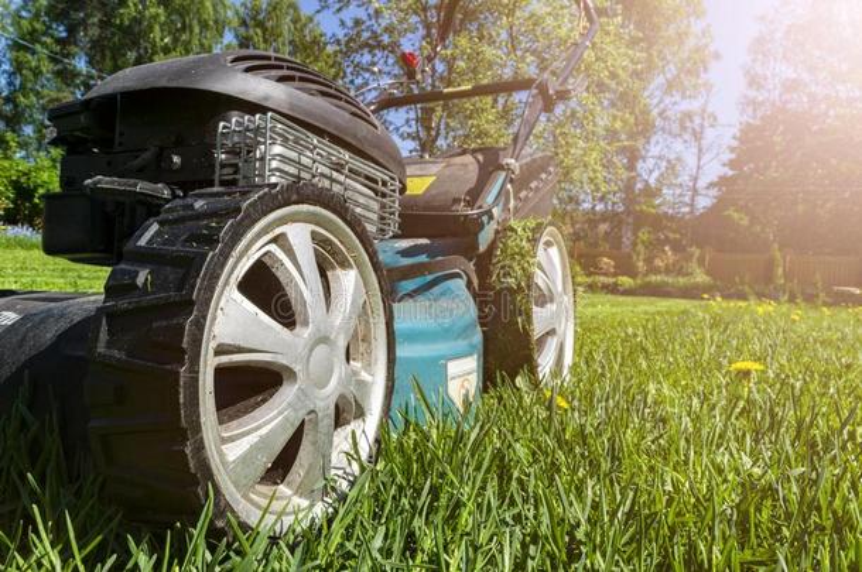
1. Estimate the distance between the camera and the engine housing vent near <301, 81>. Answer in a sentence.
The camera is 76.3 centimetres from the engine housing vent near <301, 81>.
2. how long is the wheel hubcap near <291, 366>
Answer in a sentence.
It's about 19.4 centimetres long.
3. For my depth test, please say which of the mower body panel near <433, 334> and the wheel hubcap near <291, 366> is the farther object. Answer in a sentence.
The mower body panel lies farther out.
